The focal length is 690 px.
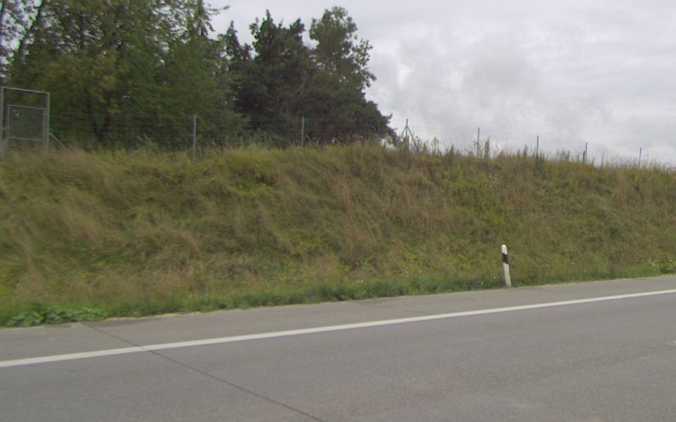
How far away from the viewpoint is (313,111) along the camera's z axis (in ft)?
152

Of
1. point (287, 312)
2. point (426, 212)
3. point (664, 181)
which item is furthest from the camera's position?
point (664, 181)

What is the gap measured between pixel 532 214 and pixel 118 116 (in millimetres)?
18633

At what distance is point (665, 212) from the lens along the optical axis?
104ft

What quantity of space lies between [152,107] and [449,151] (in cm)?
1402

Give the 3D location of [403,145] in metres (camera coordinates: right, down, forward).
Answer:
(2.49, -2.34, 25.82)

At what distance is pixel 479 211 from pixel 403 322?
1491 cm

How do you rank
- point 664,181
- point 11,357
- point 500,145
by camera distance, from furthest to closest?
point 664,181 → point 500,145 → point 11,357

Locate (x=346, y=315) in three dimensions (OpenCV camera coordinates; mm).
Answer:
(160, 1673, 11606)

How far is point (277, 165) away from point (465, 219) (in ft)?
22.2

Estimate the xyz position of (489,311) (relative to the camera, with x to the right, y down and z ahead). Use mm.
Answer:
(2643, 1685, 11766)

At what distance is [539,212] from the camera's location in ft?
86.1

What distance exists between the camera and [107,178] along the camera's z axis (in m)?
18.7

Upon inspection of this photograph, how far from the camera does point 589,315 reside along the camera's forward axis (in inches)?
434

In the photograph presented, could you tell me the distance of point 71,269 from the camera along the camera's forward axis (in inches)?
633

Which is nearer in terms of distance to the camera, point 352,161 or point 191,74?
point 352,161

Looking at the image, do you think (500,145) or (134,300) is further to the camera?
(500,145)

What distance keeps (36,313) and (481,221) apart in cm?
1581

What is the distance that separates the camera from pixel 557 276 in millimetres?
19042

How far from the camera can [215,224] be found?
1876 cm

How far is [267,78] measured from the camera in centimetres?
4363

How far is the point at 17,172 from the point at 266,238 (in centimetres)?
623

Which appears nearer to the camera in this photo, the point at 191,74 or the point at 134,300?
the point at 134,300
